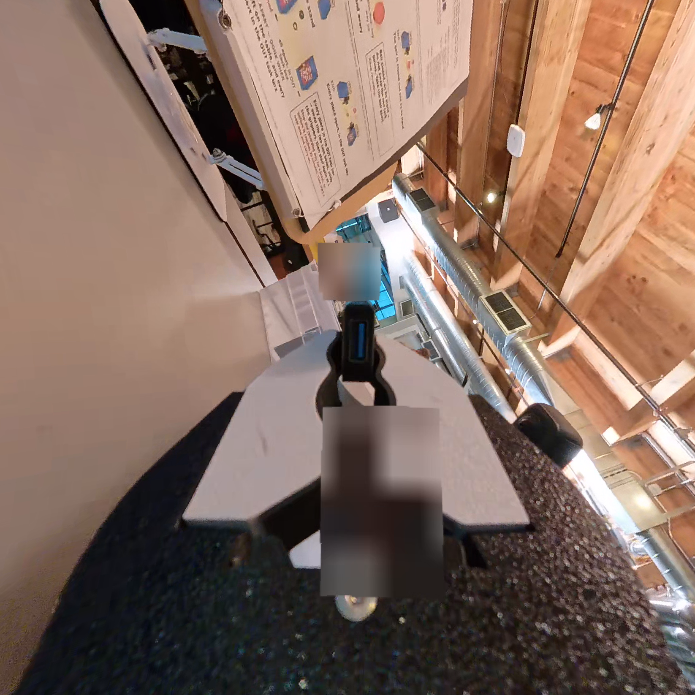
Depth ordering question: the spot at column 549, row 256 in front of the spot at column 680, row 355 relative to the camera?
No.
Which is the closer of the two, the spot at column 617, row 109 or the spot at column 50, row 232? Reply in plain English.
In this photo, of the spot at column 617, row 109 and the spot at column 50, row 232, the one closer to the camera is the spot at column 50, row 232.
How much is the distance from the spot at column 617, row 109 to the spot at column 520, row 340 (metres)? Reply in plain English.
In the real scene, the spot at column 617, row 109 and the spot at column 520, row 340 are separated by 2.22 m, point to point.
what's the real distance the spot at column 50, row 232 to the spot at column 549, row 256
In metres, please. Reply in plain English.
In the real scene, the spot at column 50, row 232 and the spot at column 549, row 256 are separated by 4.91 m, point to point.
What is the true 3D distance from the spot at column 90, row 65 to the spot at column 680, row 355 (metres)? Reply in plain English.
Straight-line distance, the spot at column 90, row 65 to the spot at column 680, row 355: 4.04 m.
